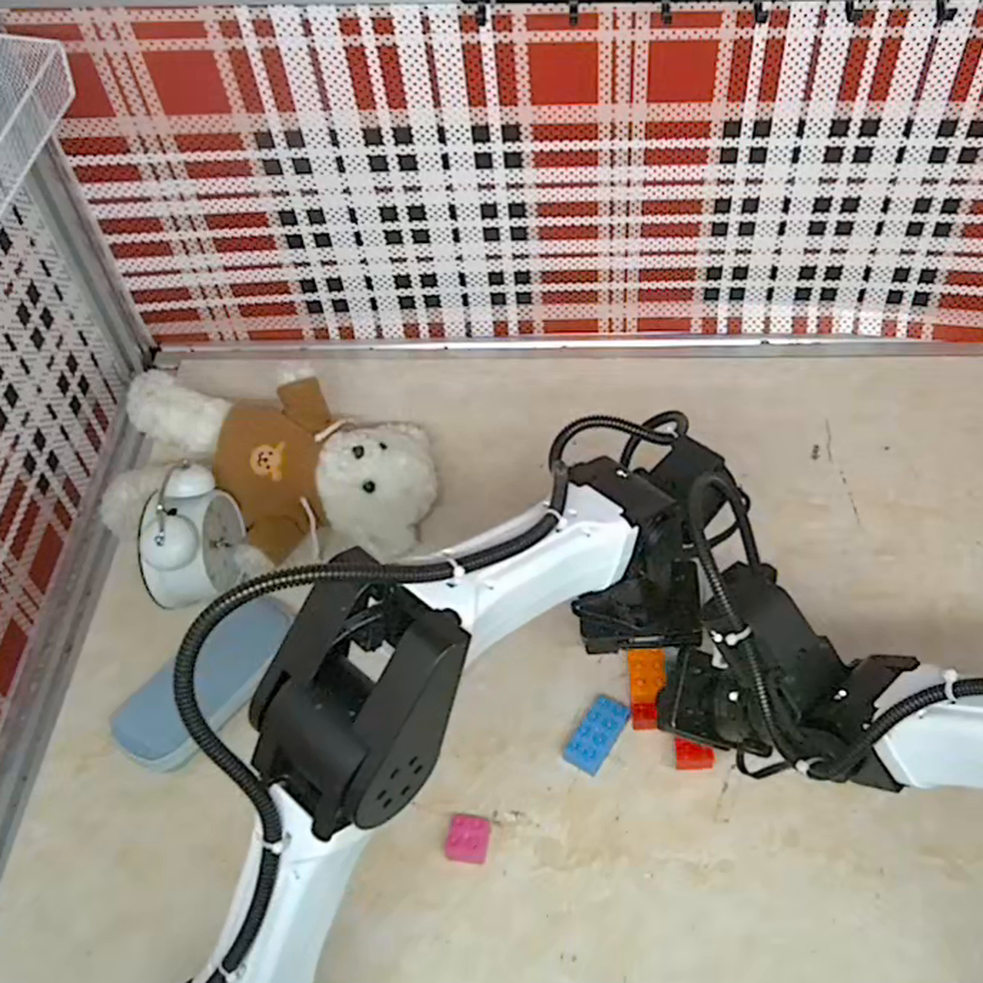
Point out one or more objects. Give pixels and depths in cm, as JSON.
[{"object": "pink small lego brick", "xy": [467, 834], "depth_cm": 86.2}, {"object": "white alarm clock", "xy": [191, 545], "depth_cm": 92.8}, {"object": "white teddy bear brown shirt", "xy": [305, 482], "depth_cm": 102.9}]
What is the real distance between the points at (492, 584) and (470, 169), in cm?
63.5
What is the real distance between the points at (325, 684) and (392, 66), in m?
0.655
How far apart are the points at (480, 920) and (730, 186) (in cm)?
75.9
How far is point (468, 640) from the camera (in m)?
0.546
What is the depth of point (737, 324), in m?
1.275
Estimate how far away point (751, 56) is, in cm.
99.7
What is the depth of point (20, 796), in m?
0.916
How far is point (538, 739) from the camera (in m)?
0.930
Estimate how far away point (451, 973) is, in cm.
81.4
